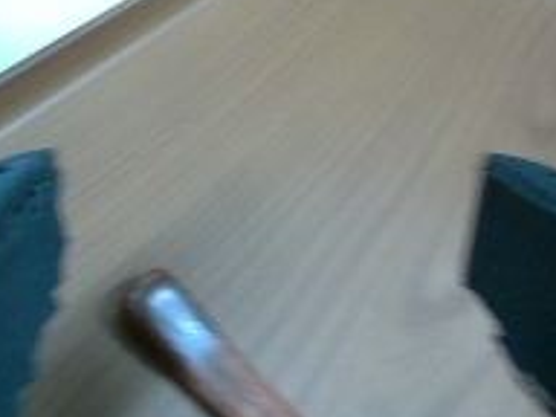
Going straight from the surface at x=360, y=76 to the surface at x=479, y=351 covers 9.6 centimetres.
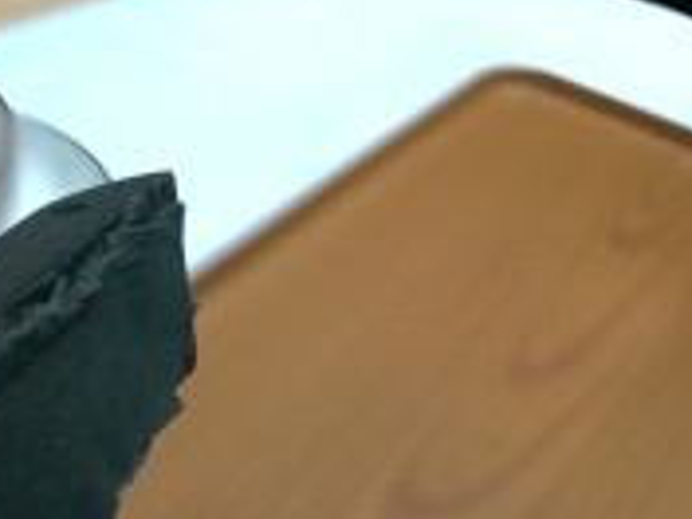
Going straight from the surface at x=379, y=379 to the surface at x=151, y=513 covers 8.5 centimetres.
